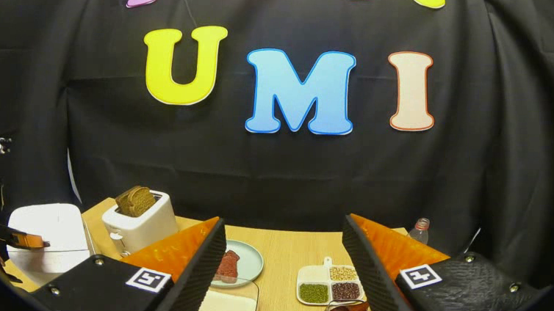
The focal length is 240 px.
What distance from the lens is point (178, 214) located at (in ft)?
2.790

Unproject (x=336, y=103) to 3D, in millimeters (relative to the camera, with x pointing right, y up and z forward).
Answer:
(191, 186, 719)

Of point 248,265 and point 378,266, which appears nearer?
point 378,266

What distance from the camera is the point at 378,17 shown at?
0.637 meters

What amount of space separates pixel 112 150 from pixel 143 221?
1.605ft

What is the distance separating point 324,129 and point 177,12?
2.335 ft

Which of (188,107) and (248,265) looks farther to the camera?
(188,107)

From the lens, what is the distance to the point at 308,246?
0.649m

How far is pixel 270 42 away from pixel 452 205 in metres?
0.930

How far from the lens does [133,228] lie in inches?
17.98

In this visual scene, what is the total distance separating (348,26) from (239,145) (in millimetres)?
588

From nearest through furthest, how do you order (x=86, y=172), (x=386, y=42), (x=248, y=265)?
(x=248, y=265), (x=386, y=42), (x=86, y=172)

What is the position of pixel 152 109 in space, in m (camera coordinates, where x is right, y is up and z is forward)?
(-0.446, 0.170, 0.748)

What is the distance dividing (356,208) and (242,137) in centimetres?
48.5

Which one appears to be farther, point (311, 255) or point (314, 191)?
point (314, 191)

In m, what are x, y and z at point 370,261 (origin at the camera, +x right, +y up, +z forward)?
(0.044, -0.060, 0.098)

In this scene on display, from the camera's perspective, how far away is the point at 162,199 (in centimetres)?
59.2

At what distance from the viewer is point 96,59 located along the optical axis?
656mm

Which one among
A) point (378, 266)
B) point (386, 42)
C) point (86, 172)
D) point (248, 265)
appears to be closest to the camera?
point (378, 266)

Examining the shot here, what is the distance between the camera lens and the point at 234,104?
0.736 metres

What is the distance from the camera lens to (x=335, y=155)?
0.756 metres

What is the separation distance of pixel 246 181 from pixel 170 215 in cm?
28.8

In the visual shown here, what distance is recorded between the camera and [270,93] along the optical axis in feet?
2.363
